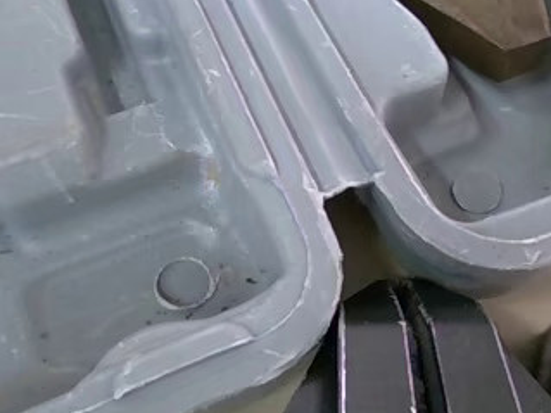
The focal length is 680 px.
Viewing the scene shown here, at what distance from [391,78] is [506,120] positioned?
0.081 feet

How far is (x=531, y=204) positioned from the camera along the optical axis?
0.09 metres

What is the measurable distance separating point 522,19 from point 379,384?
2.57 inches

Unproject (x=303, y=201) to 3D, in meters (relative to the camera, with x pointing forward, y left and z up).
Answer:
(0.087, -0.004, 0.001)

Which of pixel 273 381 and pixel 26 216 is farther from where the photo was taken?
pixel 26 216

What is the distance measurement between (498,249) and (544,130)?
3.8 cm

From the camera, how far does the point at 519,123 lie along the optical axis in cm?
11.2

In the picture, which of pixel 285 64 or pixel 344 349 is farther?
pixel 285 64

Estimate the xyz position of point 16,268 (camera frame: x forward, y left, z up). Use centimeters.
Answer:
(10.1, 3.8, -0.9)

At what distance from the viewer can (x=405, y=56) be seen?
10.3 cm

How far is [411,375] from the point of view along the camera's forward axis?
0.07 metres

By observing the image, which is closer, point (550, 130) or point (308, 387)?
point (308, 387)

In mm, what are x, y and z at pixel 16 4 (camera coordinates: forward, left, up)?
(109, 39, 31)

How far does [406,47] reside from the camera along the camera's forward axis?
0.10m

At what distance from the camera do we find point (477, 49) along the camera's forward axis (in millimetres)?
108

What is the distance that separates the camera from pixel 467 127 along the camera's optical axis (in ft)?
0.36

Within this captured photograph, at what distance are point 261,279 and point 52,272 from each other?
3.0 cm

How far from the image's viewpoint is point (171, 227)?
104 millimetres

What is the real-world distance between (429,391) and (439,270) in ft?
0.07

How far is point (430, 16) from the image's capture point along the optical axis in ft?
0.36
